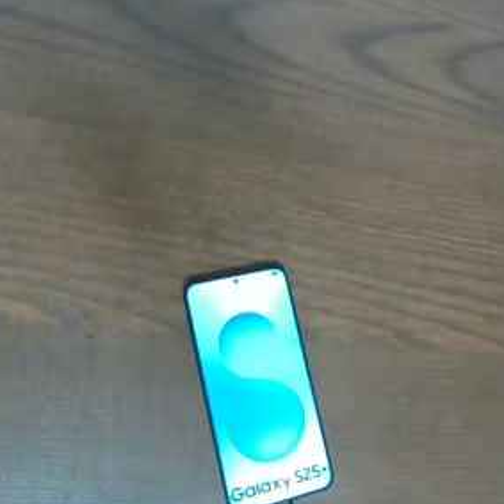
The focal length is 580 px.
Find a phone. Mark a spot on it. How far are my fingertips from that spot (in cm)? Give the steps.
Where the fingertips would meet: pixel (268, 465), depth ≈ 9.5 cm
Phone: pixel (275, 463), depth ≈ 38.9 cm
Forward = object depth - fingertip depth = 38.9 - 9.5 = 29.4 cm
Right of the fingertips ≈ 0.2 cm
Down from the fingertips ≈ 10.3 cm
Straight-line distance = √(forward² + right² + down²) = √(29.4² + 0.2² + 10.3²) = 31.2 cm
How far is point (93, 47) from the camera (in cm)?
42.5
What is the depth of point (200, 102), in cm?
43.7
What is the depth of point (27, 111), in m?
0.404
